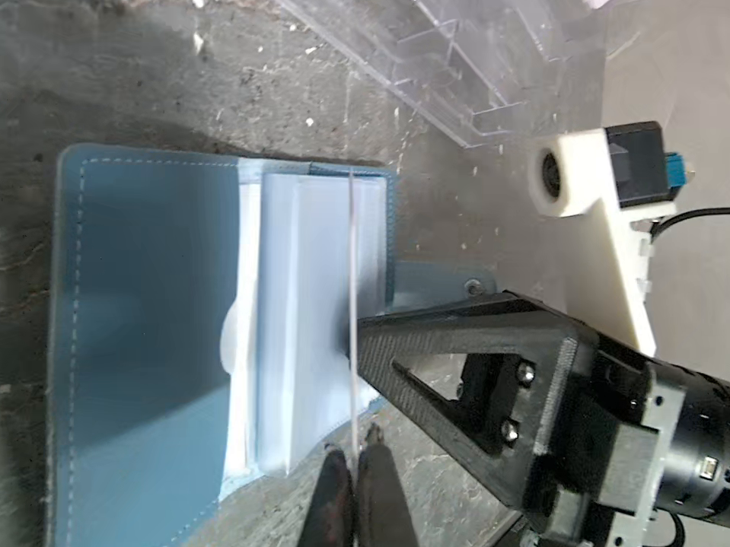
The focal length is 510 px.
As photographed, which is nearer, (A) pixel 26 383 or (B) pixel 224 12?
(A) pixel 26 383

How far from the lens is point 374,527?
7.8 centimetres

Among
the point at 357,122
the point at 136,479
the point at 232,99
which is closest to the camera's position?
the point at 136,479

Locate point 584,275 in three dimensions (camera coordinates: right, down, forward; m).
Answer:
(0.093, -0.001, 0.219)

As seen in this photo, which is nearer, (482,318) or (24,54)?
(24,54)

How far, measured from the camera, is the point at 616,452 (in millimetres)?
180

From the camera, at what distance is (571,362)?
0.196 metres

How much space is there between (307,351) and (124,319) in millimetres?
81

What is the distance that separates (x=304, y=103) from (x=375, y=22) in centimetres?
6.1

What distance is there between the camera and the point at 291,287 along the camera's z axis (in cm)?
18.1

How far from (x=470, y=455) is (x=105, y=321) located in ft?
0.464

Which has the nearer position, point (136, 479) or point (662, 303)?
point (136, 479)

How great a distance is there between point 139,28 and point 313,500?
119 millimetres

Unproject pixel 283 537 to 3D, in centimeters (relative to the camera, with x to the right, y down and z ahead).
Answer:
(-3.1, 9.2, 21.0)

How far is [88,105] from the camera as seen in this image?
12.4 centimetres

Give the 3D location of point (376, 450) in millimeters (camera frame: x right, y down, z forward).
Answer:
(2, 28, 95)

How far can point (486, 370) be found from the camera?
226 millimetres

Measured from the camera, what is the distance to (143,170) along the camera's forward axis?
12.0cm

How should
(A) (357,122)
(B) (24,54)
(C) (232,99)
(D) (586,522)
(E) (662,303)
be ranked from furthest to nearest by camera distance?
(E) (662,303)
(A) (357,122)
(D) (586,522)
(C) (232,99)
(B) (24,54)

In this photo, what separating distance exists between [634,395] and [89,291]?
0.560 feet

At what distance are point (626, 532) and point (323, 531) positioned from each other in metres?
0.148

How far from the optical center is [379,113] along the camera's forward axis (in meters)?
0.233

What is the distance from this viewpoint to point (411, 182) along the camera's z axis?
263mm
